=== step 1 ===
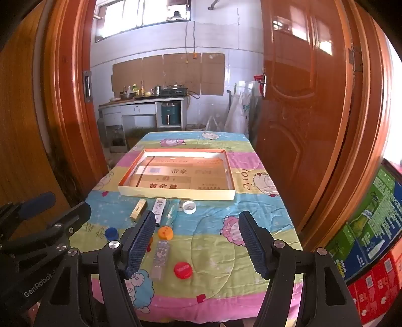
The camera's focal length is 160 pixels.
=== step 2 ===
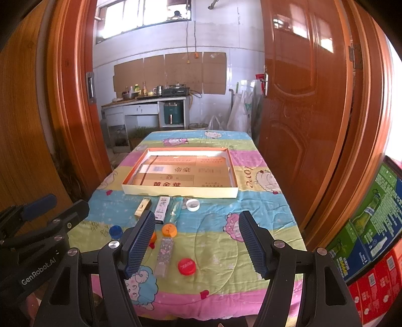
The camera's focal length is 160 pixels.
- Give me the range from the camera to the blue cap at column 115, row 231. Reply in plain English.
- The blue cap at column 115, row 231 is at a depth of 0.27 m.
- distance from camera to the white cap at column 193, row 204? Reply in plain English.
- The white cap at column 193, row 204 is at a depth of 0.36 m.
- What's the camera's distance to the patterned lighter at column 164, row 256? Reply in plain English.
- The camera is separated from the patterned lighter at column 164, row 256 by 0.23 m.
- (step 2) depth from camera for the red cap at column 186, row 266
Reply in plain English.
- The range from the camera to the red cap at column 186, row 266 is 0.22 m.
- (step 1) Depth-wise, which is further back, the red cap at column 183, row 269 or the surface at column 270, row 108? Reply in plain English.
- Comparing how far the red cap at column 183, row 269 and the surface at column 270, row 108 are from the camera, the farther is the surface at column 270, row 108.
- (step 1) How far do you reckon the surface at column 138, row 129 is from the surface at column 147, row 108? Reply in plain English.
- The real-world distance between the surface at column 138, row 129 and the surface at column 147, row 108 is approximately 0.50 m.
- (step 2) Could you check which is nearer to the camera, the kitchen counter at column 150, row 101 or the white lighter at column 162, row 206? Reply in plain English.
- The kitchen counter at column 150, row 101 and the white lighter at column 162, row 206 differ in depth, and the closer of them is the white lighter.
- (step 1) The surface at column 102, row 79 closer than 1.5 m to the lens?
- No
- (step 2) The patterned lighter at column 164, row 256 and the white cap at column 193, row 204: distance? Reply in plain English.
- The actual distance between the patterned lighter at column 164, row 256 and the white cap at column 193, row 204 is close to 0.15 m.
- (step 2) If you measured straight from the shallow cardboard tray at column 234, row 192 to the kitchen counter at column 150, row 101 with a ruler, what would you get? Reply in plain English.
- Straight-line distance, the shallow cardboard tray at column 234, row 192 to the kitchen counter at column 150, row 101: 1.72 m.
